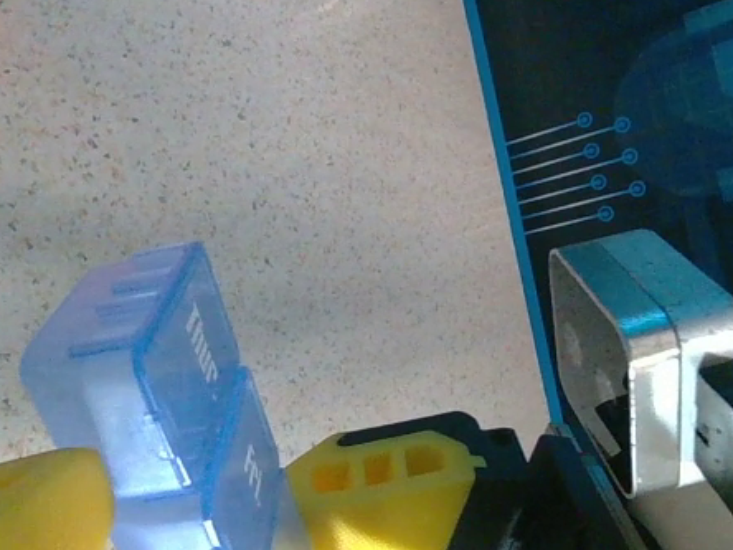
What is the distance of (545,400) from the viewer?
0.673 m

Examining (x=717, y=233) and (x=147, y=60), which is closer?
(x=147, y=60)

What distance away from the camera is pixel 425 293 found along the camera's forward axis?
50.5 centimetres

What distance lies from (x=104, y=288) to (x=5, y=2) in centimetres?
22.3

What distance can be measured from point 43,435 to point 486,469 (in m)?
0.173

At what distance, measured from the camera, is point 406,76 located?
0.558 metres

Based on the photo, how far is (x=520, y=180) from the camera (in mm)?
747

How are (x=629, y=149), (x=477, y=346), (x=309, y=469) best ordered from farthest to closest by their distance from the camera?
(x=629, y=149) > (x=477, y=346) > (x=309, y=469)

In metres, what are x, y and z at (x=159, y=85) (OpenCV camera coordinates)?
(-0.103, -0.095, 0.326)

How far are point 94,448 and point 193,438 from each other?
14mm

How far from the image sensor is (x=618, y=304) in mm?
114

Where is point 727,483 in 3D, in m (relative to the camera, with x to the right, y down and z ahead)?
(0.063, 0.036, 0.108)

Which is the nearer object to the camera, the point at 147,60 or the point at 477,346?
the point at 147,60

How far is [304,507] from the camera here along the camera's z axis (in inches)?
6.32

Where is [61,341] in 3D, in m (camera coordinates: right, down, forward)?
(-0.043, 0.009, 0.095)

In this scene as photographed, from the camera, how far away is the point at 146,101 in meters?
0.318

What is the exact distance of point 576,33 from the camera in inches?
27.83

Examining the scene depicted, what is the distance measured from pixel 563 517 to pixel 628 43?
655 millimetres

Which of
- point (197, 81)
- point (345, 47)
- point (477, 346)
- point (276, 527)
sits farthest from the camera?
point (477, 346)

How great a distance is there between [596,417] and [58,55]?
0.877 feet

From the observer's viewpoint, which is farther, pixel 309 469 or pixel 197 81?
pixel 197 81

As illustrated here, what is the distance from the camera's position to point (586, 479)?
0.511ft

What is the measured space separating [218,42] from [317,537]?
29.6cm
